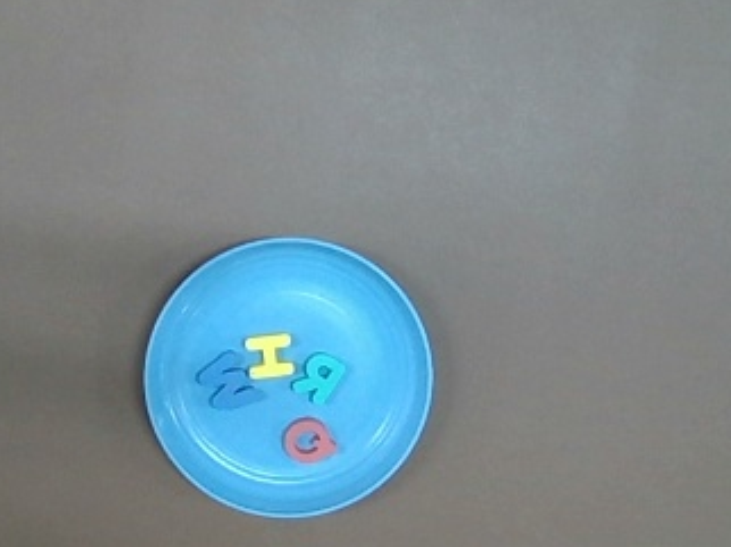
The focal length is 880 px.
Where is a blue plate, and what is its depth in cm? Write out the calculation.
Location: (287, 366)
Edges: (146, 377), (432, 377)
Apparent span = 432 - 146 = 286 px
Real span ≈ 19.6 cm
Distance from the camera = focal length × real span / apparent span = 880 × 19.6 / 286 = 60.3 cm
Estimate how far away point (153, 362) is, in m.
0.60
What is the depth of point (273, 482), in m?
0.63
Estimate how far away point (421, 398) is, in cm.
60.6
